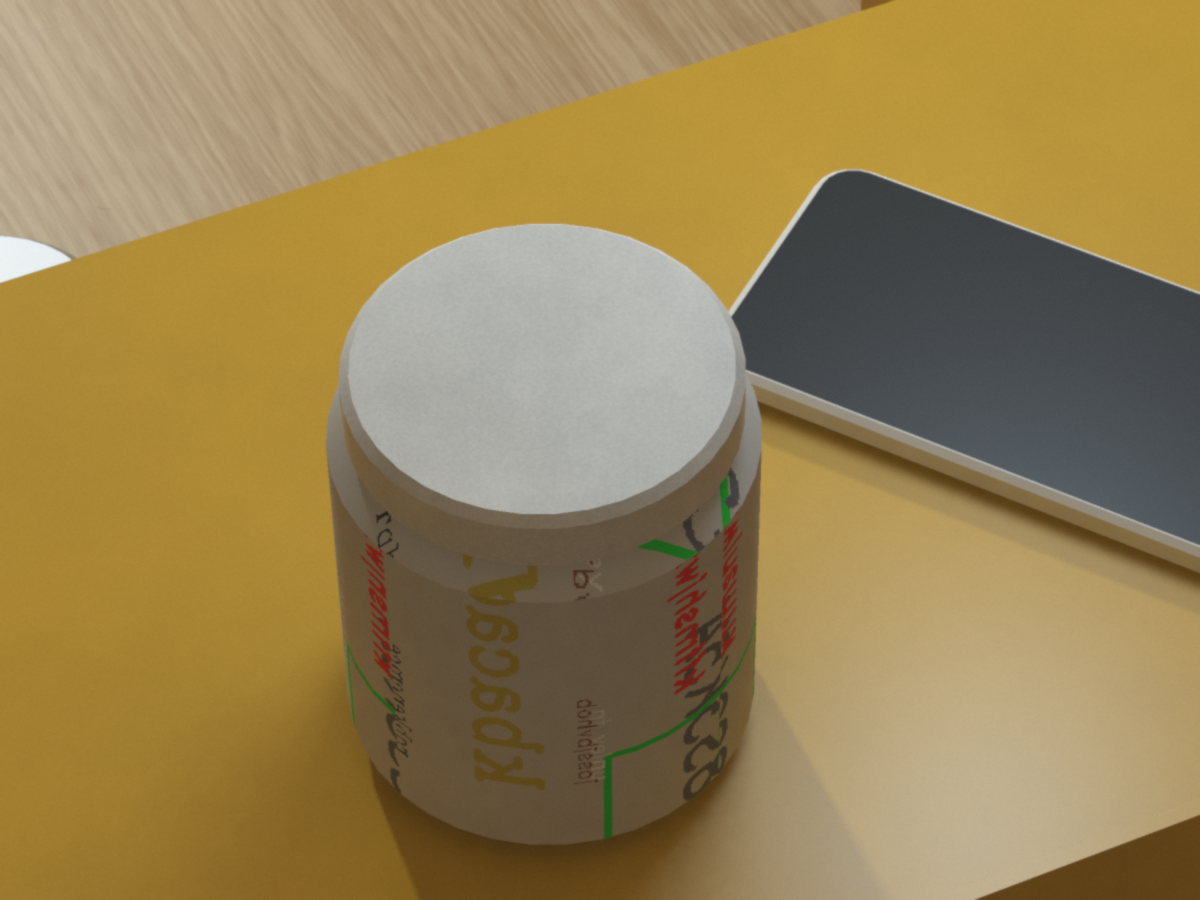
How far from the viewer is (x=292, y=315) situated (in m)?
0.98

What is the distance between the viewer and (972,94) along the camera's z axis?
102.7 cm

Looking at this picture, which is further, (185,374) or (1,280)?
(1,280)

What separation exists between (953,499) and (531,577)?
0.16 metres

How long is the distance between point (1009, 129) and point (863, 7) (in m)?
0.41

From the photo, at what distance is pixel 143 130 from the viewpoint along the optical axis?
1.51m

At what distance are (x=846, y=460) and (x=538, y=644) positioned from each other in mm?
146

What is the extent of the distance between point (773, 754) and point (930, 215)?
0.15 m

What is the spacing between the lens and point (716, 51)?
1530 mm

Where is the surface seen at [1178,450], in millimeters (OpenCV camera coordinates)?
(128, 0, 943)

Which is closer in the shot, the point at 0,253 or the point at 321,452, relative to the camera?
the point at 321,452

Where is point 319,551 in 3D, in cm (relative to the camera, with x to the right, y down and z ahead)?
(-6.2, 2.2, 93.7)

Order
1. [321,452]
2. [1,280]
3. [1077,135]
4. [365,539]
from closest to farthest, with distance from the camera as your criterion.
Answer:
[365,539] < [321,452] < [1077,135] < [1,280]

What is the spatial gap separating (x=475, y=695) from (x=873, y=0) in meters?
0.62

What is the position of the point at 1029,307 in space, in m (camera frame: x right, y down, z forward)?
(0.098, -0.032, 0.971)

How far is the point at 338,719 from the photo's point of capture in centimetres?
90.7

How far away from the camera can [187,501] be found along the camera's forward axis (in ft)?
3.10

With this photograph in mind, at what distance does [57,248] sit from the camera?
1.43 metres

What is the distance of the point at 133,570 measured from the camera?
0.93 m

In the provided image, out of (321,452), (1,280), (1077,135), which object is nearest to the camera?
(321,452)

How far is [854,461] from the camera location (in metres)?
0.95

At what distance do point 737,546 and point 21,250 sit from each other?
0.63 metres
